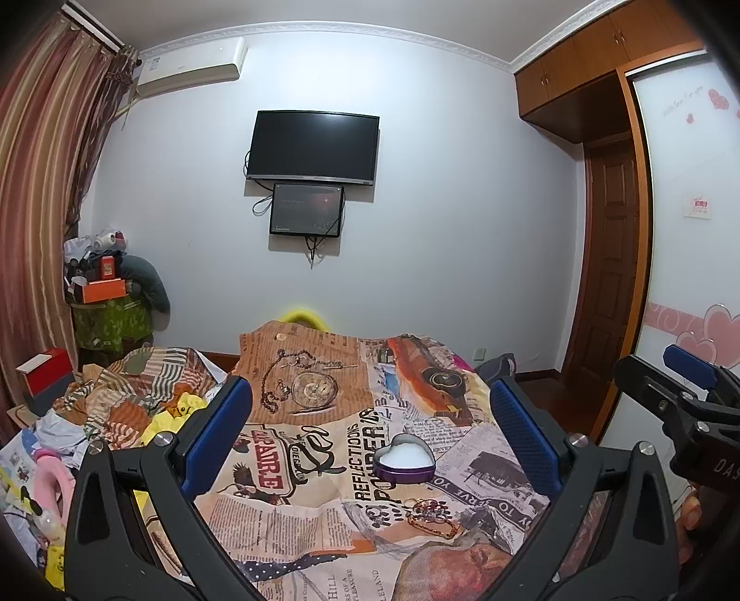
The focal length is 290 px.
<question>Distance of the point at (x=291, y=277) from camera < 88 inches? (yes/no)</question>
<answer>Yes</answer>
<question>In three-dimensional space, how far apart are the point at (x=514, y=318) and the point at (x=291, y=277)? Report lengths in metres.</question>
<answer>1.552 metres</answer>
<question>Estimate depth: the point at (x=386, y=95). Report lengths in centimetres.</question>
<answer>145.3 centimetres</answer>
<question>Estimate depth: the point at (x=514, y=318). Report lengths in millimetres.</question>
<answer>1886 millimetres</answer>
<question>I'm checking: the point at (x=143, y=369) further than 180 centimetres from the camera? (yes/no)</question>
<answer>No</answer>
